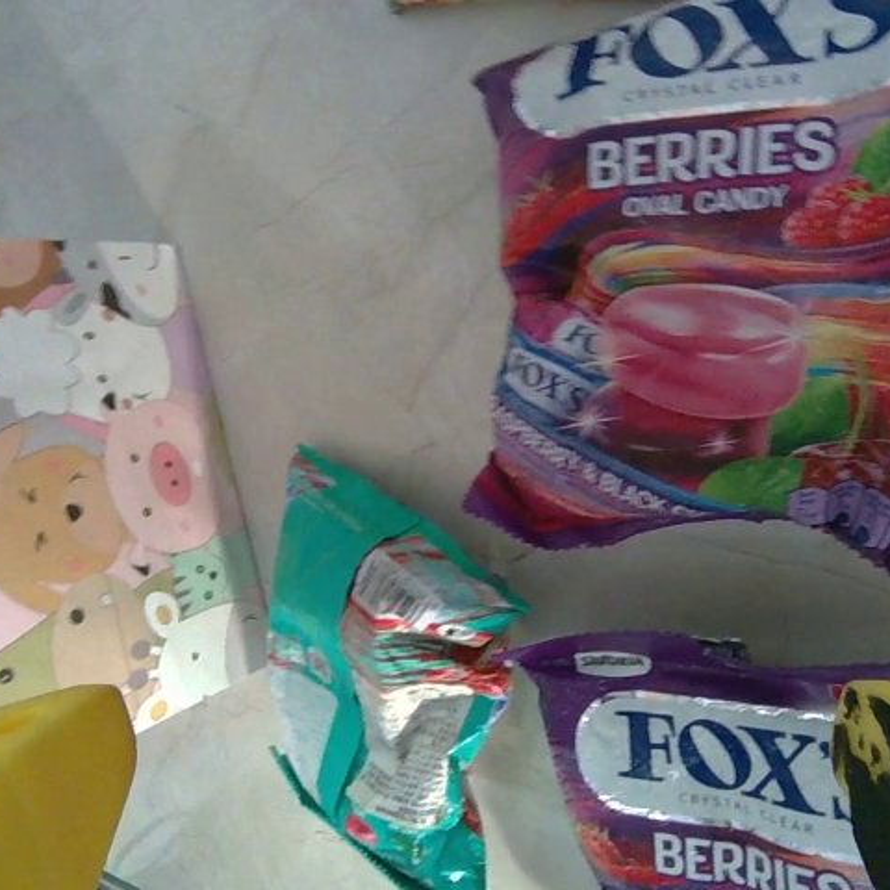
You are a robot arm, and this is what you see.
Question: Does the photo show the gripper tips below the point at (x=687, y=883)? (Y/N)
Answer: N.

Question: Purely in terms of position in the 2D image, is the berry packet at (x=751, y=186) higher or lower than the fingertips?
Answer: Higher.

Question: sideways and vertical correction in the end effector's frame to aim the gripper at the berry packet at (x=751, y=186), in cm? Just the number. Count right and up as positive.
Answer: 6.0, 5.4

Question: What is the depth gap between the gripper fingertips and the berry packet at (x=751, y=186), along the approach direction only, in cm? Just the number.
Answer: 10.0

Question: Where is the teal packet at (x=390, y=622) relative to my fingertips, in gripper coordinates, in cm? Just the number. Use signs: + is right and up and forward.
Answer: -2.8, -8.2, 11.9

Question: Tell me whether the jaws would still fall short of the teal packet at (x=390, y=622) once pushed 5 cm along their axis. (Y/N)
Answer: Y.

